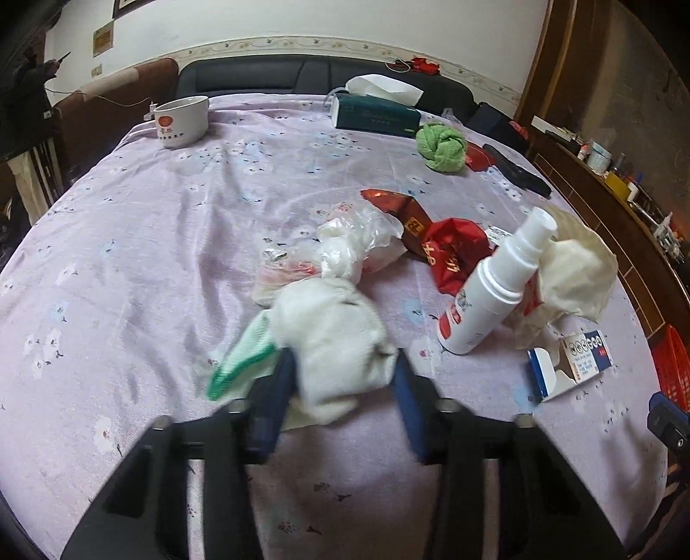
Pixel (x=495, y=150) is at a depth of 43.0 centimetres.
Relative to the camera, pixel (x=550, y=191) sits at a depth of 37.3 centimetres.
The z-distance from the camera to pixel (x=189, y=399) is 10.9 centimetres.
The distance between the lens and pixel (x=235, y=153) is 27.7 centimetres.
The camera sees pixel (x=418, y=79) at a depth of 106.6 centimetres.
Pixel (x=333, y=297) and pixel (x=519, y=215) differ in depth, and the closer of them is pixel (x=333, y=297).
